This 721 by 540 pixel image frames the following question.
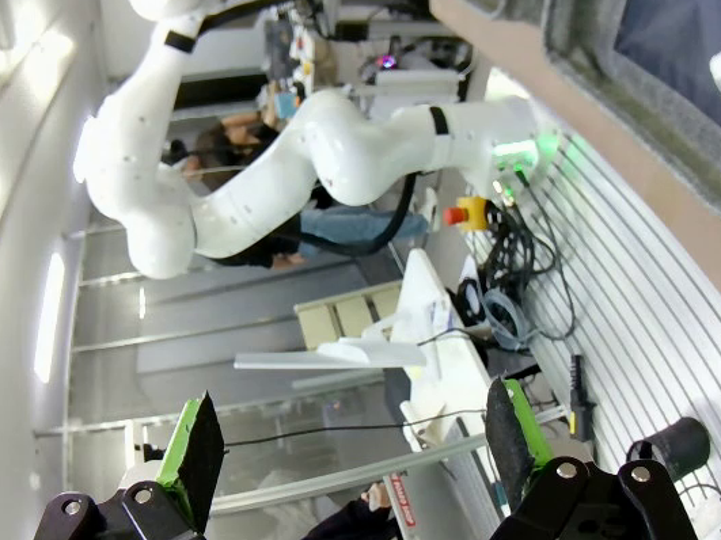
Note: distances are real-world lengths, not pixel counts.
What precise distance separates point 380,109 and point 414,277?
5.198 ft

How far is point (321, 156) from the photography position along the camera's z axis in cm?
72.9

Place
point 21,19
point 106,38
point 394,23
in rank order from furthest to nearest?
point 106,38
point 21,19
point 394,23

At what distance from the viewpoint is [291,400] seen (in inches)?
120.76

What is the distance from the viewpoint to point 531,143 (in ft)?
2.679

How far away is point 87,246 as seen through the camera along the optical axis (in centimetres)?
355.3

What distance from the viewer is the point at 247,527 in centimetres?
222.2

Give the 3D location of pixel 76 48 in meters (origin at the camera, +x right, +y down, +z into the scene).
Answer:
(-2.530, -2.022, 3.667)

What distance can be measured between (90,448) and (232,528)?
40.75 inches

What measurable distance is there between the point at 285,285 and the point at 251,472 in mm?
1549

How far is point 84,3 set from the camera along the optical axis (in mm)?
3923

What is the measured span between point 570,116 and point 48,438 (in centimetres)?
289.0

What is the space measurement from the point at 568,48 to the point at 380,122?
366mm

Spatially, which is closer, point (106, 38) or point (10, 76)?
point (10, 76)

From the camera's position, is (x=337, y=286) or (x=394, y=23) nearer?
(x=394, y=23)

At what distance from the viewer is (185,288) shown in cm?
356.5

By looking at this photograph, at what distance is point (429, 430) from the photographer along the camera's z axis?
1134 millimetres

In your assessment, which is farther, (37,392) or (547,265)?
(37,392)

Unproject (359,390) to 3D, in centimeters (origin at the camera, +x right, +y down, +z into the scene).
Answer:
(-0.5, 79.7, 324.7)

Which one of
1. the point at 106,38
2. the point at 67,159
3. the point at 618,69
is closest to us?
the point at 618,69

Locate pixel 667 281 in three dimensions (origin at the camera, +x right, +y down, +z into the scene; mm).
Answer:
(417, 14, 588)

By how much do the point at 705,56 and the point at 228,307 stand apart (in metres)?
3.477

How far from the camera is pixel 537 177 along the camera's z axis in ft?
2.751
